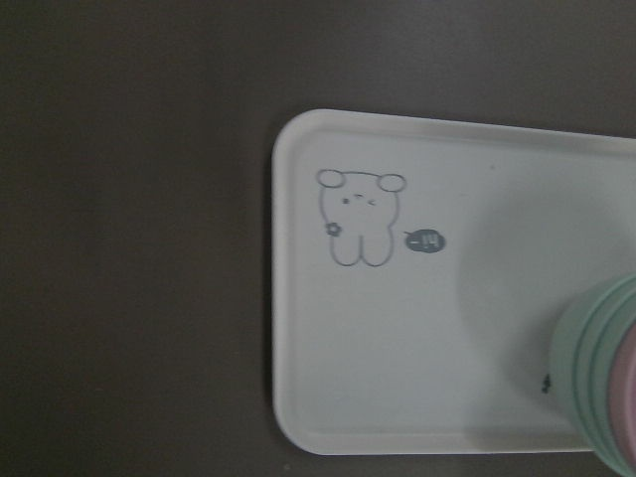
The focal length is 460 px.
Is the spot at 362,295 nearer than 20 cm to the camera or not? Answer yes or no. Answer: no
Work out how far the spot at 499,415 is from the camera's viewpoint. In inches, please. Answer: ~12.5 in
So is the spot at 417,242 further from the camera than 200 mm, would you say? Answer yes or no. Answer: yes
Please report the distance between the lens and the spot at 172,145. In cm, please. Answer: ~28.8 cm
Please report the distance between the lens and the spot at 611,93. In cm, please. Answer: ~33.0 cm
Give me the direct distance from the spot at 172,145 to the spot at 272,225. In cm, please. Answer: ~7.9 cm
